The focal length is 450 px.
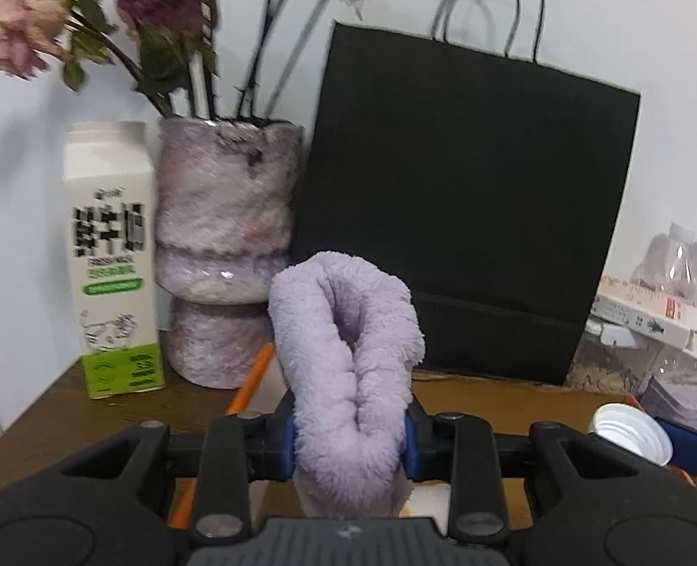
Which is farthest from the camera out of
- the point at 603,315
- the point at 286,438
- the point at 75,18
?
the point at 603,315

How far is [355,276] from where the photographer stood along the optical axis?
0.155 metres

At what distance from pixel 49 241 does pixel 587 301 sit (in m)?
0.615

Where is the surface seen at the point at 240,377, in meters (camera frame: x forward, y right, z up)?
(0.400, -0.101, -0.088)

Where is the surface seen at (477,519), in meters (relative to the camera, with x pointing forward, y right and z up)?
(0.061, 0.020, -0.037)

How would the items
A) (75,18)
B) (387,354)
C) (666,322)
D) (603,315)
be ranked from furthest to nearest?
1. (603,315)
2. (666,322)
3. (75,18)
4. (387,354)

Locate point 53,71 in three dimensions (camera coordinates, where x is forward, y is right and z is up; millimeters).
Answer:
(411, -361, 259)

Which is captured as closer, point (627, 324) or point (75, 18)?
point (75, 18)

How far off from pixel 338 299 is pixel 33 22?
267 millimetres

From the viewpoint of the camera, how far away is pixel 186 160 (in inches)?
12.41

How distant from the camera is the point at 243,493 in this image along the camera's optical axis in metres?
0.070

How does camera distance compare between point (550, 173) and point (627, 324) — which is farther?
point (627, 324)

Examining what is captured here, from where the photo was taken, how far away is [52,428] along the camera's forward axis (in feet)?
0.982

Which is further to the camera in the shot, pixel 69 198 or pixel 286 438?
pixel 69 198

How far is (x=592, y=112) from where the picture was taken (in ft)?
0.944

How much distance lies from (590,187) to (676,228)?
19.8cm

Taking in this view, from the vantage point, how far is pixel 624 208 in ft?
1.392

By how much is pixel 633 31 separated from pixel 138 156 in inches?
19.90

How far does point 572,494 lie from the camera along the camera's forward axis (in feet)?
0.207

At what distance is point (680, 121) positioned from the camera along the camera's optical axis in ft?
1.239

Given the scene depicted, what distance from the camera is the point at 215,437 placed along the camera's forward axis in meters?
0.091

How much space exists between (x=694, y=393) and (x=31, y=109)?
857 millimetres

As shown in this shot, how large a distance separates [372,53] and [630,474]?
0.313 metres
